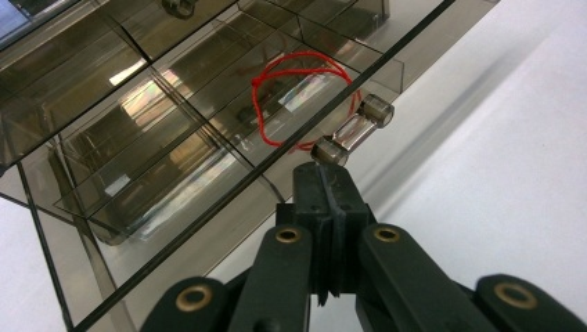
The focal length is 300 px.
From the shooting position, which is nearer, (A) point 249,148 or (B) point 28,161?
(B) point 28,161

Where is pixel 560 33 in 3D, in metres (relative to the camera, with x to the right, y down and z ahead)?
(0.150, -0.075, 0.169)

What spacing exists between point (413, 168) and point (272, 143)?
80 millimetres

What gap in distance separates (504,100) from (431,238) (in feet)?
0.285

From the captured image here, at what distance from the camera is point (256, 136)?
0.616 ft

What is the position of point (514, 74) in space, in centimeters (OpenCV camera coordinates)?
(12.0, -5.0, 16.2)

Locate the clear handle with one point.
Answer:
(352, 130)

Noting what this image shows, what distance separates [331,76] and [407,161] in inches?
3.25

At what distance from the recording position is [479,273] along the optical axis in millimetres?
115

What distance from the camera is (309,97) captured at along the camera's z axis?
0.195 meters

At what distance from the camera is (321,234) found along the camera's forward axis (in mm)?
75

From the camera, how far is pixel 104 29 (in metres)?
0.117

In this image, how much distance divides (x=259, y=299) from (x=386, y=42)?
0.202 metres

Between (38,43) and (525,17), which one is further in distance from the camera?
(525,17)

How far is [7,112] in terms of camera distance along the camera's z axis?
11.3 cm

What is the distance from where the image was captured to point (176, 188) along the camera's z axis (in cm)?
18.1

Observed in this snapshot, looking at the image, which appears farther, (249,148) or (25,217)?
(25,217)

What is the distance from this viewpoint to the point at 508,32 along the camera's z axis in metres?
0.180
